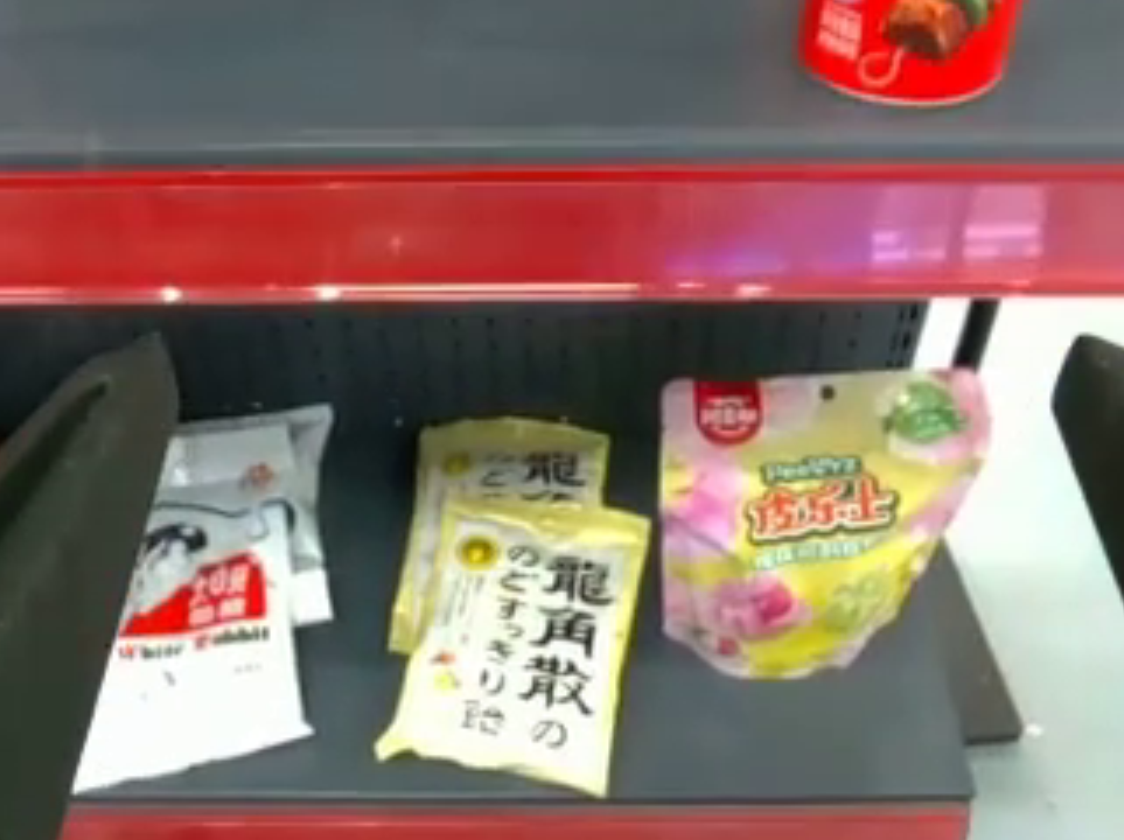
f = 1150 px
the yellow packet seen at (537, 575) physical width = 11.9 cm
